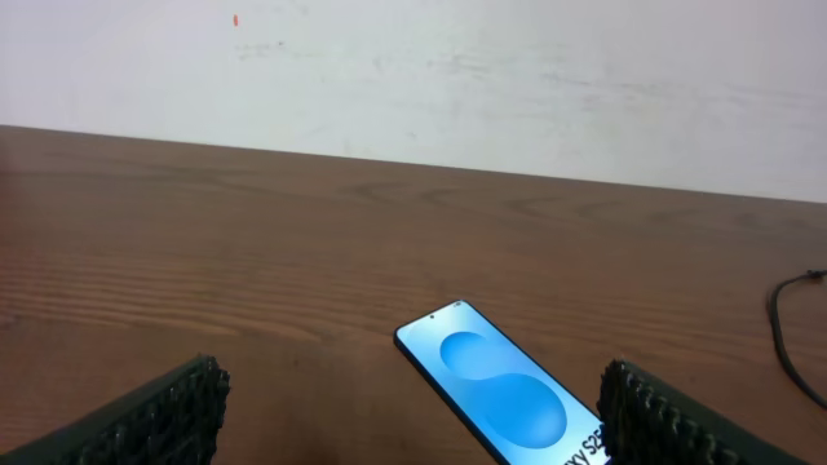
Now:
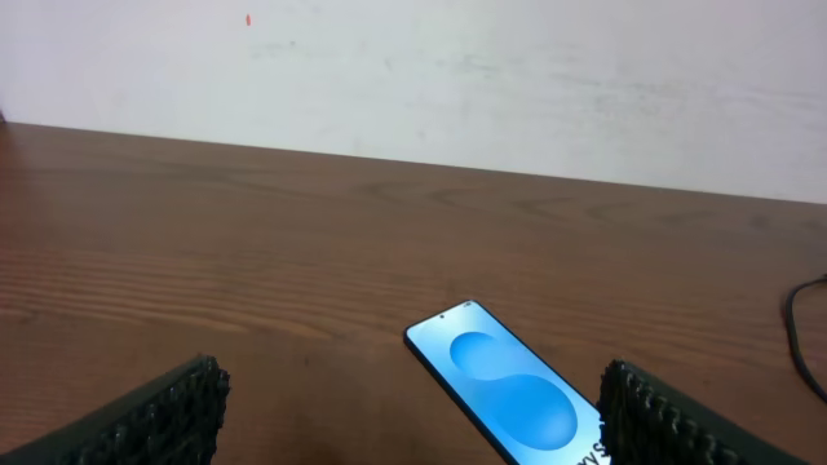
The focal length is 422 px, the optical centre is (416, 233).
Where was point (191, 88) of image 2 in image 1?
[179, 89]
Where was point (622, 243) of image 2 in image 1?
[611, 242]
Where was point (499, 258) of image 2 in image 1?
[489, 258]
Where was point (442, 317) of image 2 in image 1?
[432, 317]
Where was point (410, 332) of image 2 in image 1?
[400, 333]
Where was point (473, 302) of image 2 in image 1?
[463, 302]
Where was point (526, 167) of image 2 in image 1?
[516, 166]
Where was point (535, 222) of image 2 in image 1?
[525, 222]
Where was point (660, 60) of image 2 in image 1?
[647, 60]
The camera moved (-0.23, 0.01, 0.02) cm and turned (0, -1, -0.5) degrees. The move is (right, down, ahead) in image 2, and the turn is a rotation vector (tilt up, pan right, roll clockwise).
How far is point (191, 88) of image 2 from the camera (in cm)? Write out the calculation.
Same point in image 1: (179, 89)
Lens distortion: small
With the camera's turn undone = (179, 89) rotated by (0, 1, 0.5) degrees = (190, 88)
Parallax in x = 190 − 191 = -1 px, too small to triangulate
Depth ≈ 56.1 cm
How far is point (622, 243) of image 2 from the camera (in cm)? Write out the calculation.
Same point in image 1: (611, 242)
Lens distortion: small
With the camera's turn undone = (611, 242) rotated by (0, 1, 0.5) degrees = (620, 244)
Parallax in x = 620 − 622 = -2 px, too small to triangulate
Depth ≈ 48.4 cm
